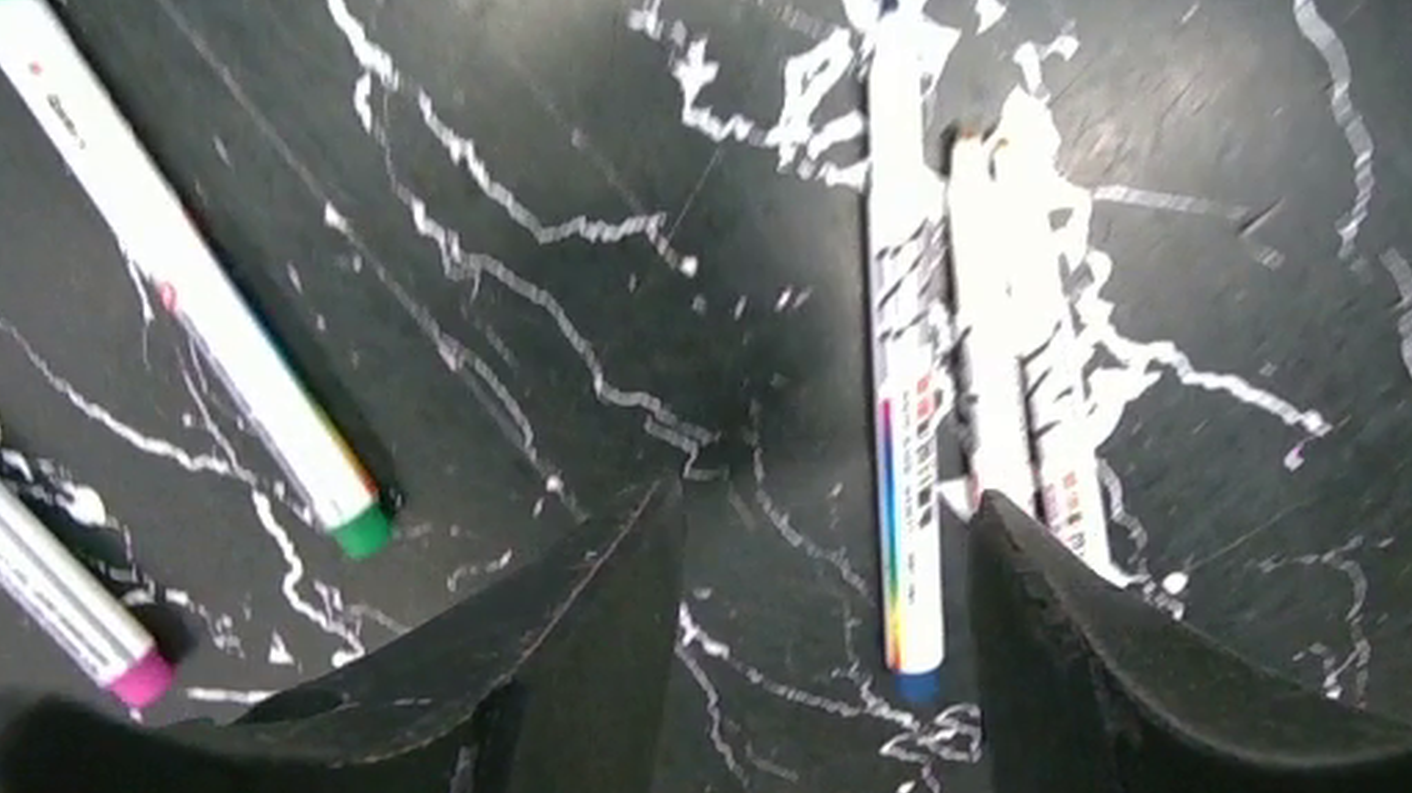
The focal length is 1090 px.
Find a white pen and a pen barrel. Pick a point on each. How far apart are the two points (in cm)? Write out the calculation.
White pen: pixel (896, 227), depth ≈ 18.5 cm
Pen barrel: pixel (17, 26), depth ≈ 15.5 cm
Offset in the image plane ≈ 13.1 cm
Depth offset = 18.5 − 15.5 = 3.0 cm
Distance = √(offset in the image plane² + depth offset²) = √(13.1² + 3.0²) = 13.4 cm
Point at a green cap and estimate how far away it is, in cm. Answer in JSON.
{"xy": [363, 537], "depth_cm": 18.7}
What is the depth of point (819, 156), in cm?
18.7
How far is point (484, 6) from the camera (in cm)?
17.2
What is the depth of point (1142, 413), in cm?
21.1
